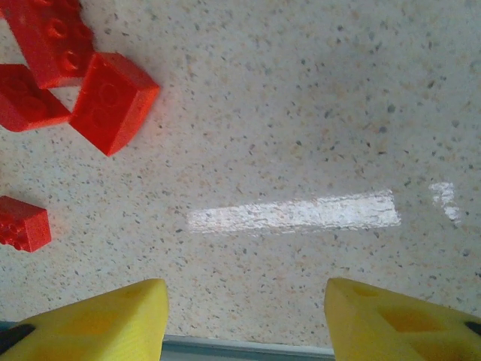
The true length of the red lego at (117, 94), not its pixel size, is 51 mm.
Seen from the camera, the red lego at (117, 94) lies at a depth of 155 mm.
